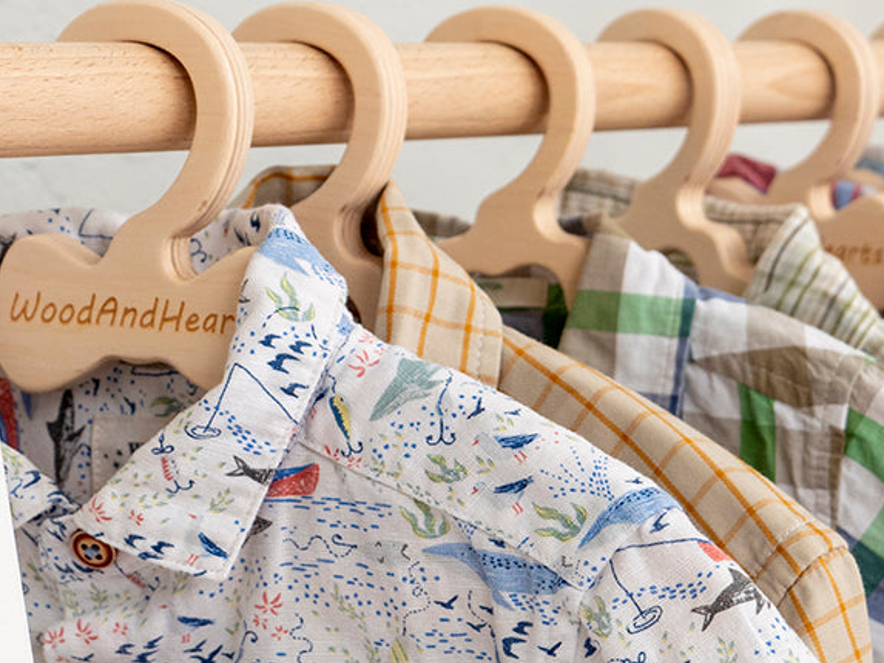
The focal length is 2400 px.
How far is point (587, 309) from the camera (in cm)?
86.2
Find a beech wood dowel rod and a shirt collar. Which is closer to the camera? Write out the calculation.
Beech wood dowel rod: at (488, 85), depth ≈ 84.7 cm
Shirt collar: at (227, 421), depth ≈ 72.6 cm
Depths: 72.6 < 84.7
Answer: shirt collar
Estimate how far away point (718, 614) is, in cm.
68.6
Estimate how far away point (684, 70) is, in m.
0.916
